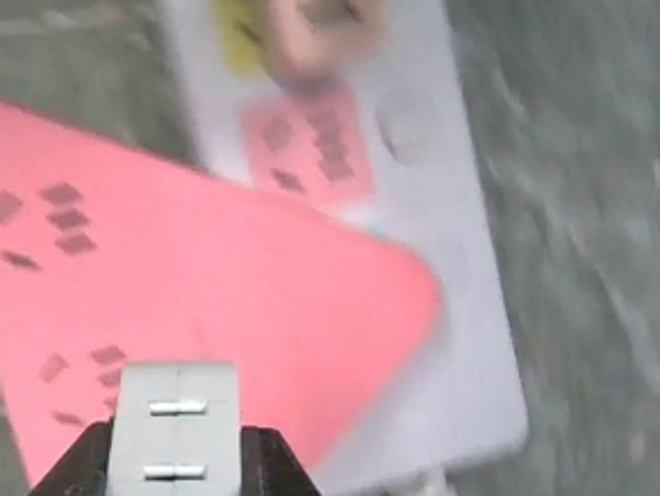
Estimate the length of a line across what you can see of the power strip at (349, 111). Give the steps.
Physical size ≈ 7.9 cm
Edges: (194, 152), (459, 83)
Size in the image = √((459 - 194)² + (152 - 83)²) = 274 px
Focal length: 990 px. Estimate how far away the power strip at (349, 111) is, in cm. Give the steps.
Depth = focal length × physical size / size in the image = 990 × 7.9 / 274 = 28.5 cm
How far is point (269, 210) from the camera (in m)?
0.255
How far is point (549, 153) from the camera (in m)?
0.323
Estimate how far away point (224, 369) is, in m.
0.138
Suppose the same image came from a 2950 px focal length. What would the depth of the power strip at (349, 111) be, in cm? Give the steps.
Depth = focal length × physical size / size in the image = 2950 × 7.9 / 274 = 85.1 cm
